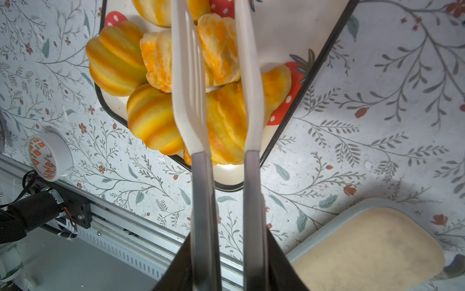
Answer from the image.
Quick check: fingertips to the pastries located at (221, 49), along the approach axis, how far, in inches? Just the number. 4.0
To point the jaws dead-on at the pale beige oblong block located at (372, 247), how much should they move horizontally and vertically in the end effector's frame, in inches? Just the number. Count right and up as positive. (5.1, -2.3)
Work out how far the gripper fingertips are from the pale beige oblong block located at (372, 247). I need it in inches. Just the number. 5.7
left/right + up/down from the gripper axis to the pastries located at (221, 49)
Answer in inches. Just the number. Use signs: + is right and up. (-0.4, 3.6)
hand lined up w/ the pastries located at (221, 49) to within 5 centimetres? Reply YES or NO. NO.
